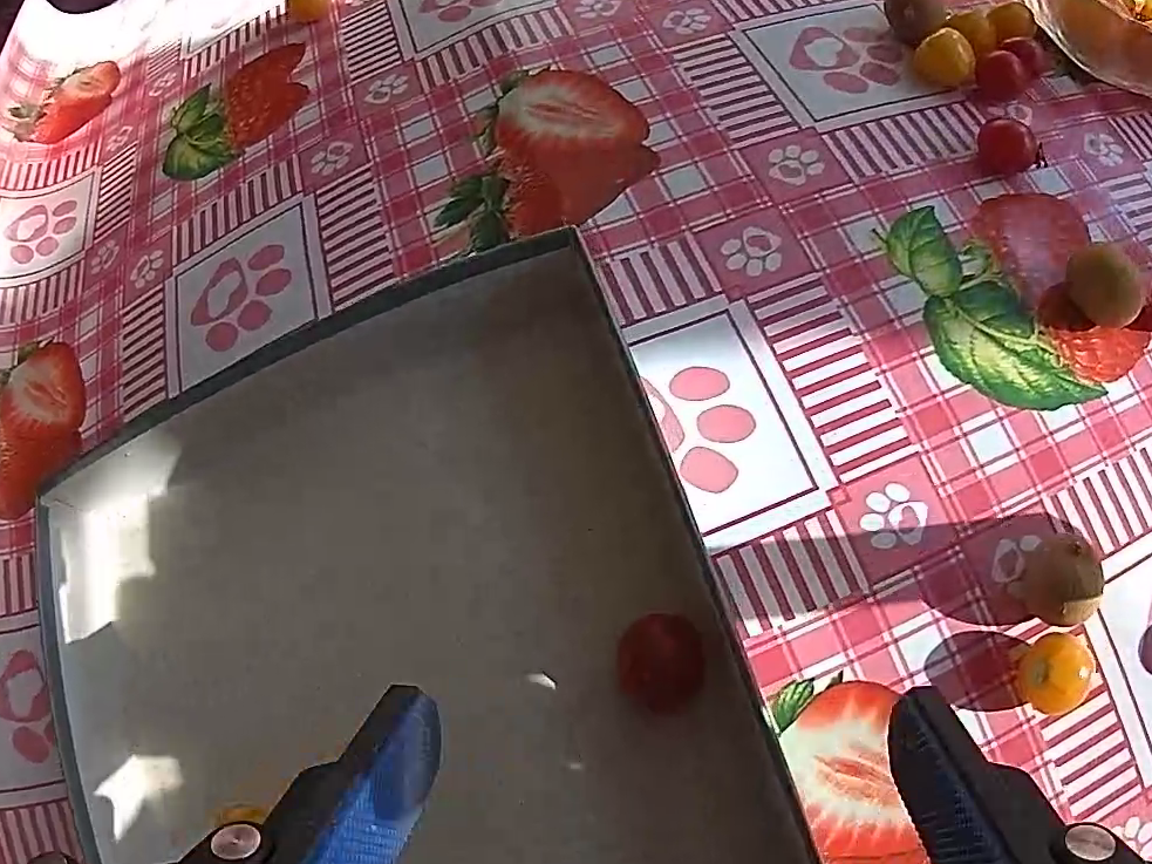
Q1. Given the grey tray at 467,429, is the red tomato at 658,661 left or right of it in the image?
1. left
2. right
A1. 2. right

Q2. As the frame is displayed, does the red tomato at 658,661 sit down or up from the grey tray at 467,429?
1. down
2. up
A2. 1. down

Q3. Would you say the red tomato at 658,661 is narrower than 1.2 cm?
1. No
2. Yes
A3. 1. No

